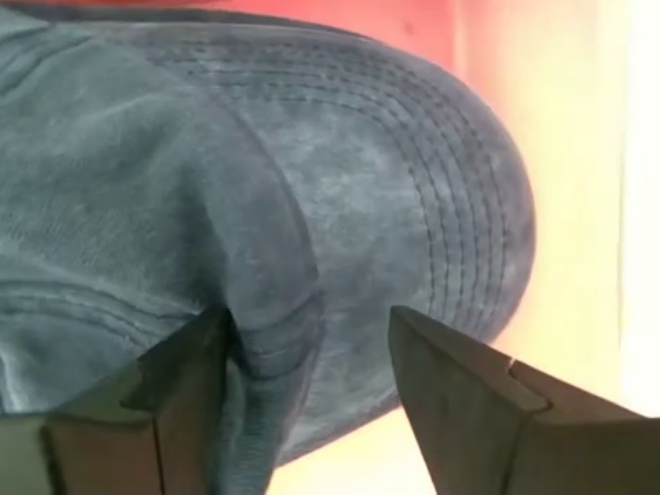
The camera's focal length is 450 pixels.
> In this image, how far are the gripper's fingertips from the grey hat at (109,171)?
6 centimetres
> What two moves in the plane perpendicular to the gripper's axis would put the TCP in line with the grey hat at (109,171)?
5 centimetres left, 4 centimetres up
